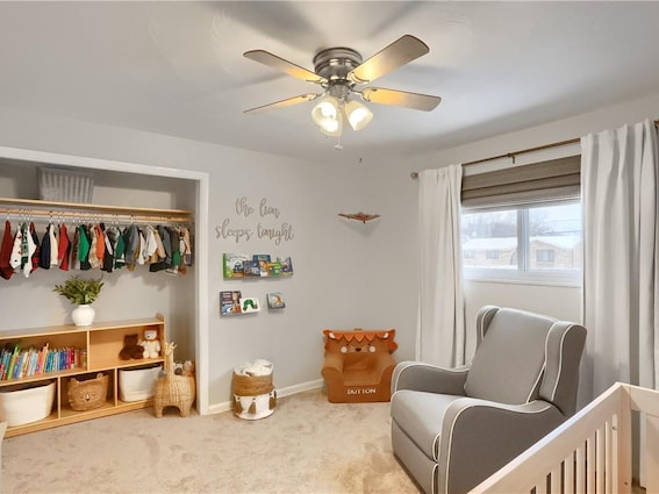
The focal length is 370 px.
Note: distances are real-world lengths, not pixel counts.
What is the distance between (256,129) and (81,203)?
1486 millimetres

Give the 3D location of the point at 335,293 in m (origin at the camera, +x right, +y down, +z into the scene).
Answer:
(0.06, 0.48, 3.87)

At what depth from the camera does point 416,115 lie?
2509mm

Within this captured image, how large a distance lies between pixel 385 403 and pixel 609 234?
2143 mm

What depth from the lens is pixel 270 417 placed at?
3.03 metres

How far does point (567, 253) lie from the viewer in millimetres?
2627

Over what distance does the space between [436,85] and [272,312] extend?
2.35 meters

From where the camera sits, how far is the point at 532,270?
2820 mm

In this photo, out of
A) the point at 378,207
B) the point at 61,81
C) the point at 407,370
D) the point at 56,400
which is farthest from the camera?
the point at 378,207

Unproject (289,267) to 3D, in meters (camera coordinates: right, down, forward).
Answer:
(-0.38, 0.20, 3.54)

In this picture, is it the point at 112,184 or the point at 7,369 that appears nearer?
the point at 7,369

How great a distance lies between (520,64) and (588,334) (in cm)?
169

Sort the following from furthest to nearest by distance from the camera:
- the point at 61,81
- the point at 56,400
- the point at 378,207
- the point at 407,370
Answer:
the point at 378,207 → the point at 56,400 → the point at 407,370 → the point at 61,81

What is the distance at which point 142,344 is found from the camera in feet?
10.6

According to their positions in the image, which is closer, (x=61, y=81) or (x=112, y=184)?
(x=61, y=81)

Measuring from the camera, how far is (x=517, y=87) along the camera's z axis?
2.09 meters

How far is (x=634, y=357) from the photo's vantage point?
2226 mm

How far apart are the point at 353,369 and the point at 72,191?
2.86m

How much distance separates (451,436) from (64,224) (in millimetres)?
3100

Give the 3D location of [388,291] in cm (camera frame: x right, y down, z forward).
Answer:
(61, 45, 381)

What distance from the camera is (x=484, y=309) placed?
8.76 feet

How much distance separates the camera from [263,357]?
3.41m
